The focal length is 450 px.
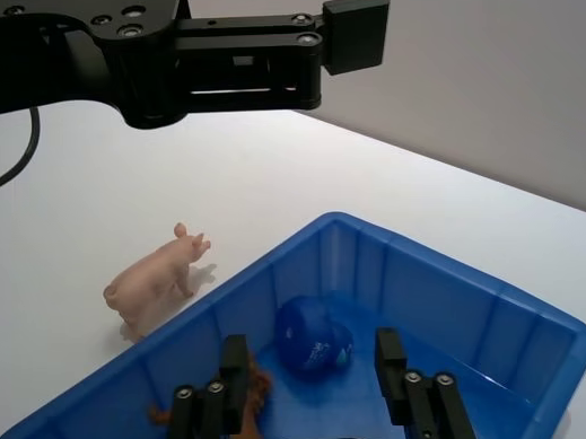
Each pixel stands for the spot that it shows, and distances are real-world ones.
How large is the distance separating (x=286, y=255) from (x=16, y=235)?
11.99 inches

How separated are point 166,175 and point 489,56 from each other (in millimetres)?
363

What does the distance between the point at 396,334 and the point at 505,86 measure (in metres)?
0.38

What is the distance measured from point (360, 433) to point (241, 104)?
21.6 centimetres

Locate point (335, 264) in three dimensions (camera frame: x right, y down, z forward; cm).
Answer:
(3.2, 3.4, 33.5)

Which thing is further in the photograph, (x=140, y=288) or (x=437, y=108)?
(x=437, y=108)

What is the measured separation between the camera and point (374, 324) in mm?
322

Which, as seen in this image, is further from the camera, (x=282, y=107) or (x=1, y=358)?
(x=1, y=358)

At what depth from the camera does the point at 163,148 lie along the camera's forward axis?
1.835 feet

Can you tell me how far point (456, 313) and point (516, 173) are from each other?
0.26 meters

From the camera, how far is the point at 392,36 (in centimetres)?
50.6

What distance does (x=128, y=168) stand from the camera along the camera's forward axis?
1.720 ft

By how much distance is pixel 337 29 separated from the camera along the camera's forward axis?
0.12 m

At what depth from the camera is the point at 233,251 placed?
40.4 cm

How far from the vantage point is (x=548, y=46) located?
15.87 inches

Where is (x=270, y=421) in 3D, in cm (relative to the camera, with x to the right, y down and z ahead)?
(-1.4, 12.3, 26.5)

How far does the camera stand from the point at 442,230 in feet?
1.36

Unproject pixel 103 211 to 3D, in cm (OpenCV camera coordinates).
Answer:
(-19.5, -0.8, 46.0)

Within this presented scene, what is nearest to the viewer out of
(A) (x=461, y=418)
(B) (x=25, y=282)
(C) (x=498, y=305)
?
(A) (x=461, y=418)

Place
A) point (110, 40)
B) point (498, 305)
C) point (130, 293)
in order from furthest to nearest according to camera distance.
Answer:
point (130, 293)
point (498, 305)
point (110, 40)

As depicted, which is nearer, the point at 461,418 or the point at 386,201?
the point at 461,418

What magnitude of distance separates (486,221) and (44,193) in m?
0.46

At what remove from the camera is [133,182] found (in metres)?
0.50
